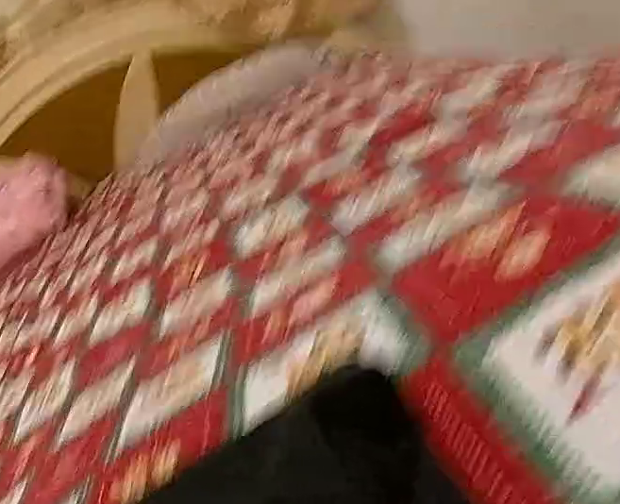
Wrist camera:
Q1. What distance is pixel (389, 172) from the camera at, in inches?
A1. 22.5 inches

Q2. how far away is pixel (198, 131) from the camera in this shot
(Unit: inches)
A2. 59.6 inches

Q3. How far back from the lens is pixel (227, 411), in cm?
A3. 25.8 centimeters

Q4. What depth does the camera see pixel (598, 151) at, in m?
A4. 0.294 meters

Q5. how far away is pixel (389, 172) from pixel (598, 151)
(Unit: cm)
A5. 28.9 centimeters

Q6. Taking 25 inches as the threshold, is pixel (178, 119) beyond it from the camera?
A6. yes

